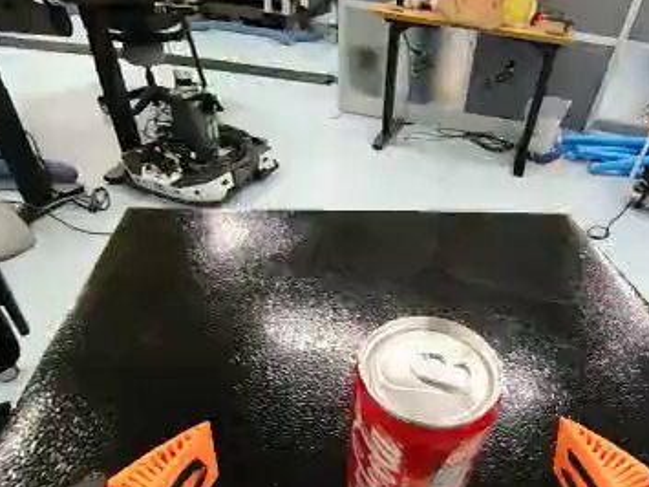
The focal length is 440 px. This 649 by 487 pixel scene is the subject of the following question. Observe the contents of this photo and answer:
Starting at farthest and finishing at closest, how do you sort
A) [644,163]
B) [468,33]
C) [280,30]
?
[280,30], [468,33], [644,163]

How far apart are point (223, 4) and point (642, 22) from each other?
4434mm

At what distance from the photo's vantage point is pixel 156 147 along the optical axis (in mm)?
2348

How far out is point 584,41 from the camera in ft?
8.977

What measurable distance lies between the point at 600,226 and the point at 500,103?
1.209 metres

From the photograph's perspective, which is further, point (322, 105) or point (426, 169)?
point (322, 105)

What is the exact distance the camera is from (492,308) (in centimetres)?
34.2

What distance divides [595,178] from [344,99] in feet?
6.205

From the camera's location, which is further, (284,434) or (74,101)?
(74,101)

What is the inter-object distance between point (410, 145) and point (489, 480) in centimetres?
301.5

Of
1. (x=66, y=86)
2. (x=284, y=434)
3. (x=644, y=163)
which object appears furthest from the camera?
(x=66, y=86)

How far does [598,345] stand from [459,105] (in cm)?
316.8

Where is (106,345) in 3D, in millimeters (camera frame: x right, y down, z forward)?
(-147, 70, 310)

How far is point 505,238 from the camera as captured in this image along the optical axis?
17.21 inches

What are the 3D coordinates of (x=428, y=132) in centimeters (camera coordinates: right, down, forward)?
(76.4, -78.6, 332.3)

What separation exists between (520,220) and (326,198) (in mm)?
1903

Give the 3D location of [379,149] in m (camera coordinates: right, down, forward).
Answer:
(0.365, -0.594, 2.989)

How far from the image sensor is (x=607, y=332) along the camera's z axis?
0.316 metres

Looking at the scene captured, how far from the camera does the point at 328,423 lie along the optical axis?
0.250 m

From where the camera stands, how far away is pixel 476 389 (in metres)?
0.148

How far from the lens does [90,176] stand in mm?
2447

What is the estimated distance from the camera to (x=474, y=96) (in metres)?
3.137

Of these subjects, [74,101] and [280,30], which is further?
[280,30]
